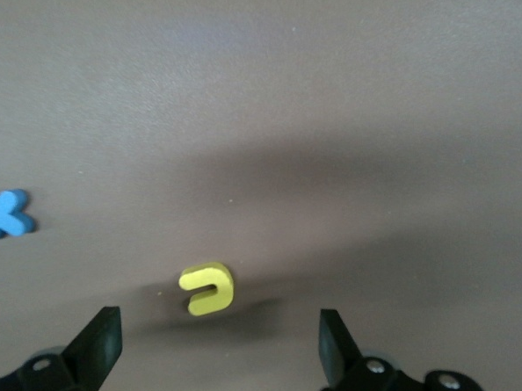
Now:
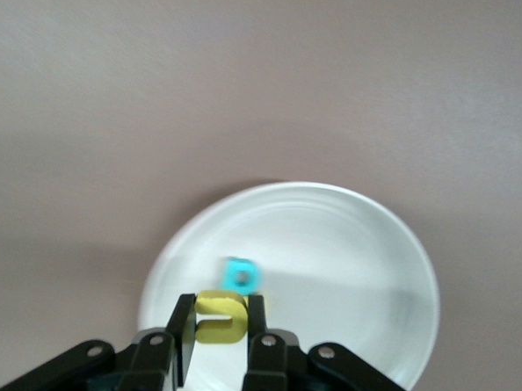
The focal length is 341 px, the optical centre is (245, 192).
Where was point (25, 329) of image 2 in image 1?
out of view
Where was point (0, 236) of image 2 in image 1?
[510, 265]
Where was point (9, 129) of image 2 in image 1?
[498, 124]
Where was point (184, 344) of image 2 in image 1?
on the gripper
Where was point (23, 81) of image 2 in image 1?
[506, 53]
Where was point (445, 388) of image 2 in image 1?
out of view
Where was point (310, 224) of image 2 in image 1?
out of view
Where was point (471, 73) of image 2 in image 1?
out of view
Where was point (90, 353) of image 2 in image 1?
on the gripper
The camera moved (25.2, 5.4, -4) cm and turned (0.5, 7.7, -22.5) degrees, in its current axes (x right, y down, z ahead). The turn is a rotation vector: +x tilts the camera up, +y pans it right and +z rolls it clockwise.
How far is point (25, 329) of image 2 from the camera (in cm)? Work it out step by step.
In image 1: out of view, so can't triangulate
Estimated depth ~ 23.9 cm
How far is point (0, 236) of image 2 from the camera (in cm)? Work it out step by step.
In image 1: (510, 265)
Lens distortion: small
With the camera's turn undone = (510, 265) rotated by (-0.5, -7.7, 22.5) degrees = (401, 342)
Disparity in x = 401 - 0 = 401 px
Pixels from centre = 401 - 245 = 156 px
Depth = (focal length * move right - pixels from centre * move ahead) / disparity = (341 * 25.2 - 156 * (-4)) / 401 = (8593.2 - (-624)) / 401 = 9217.2 / 401 = 23.0 cm
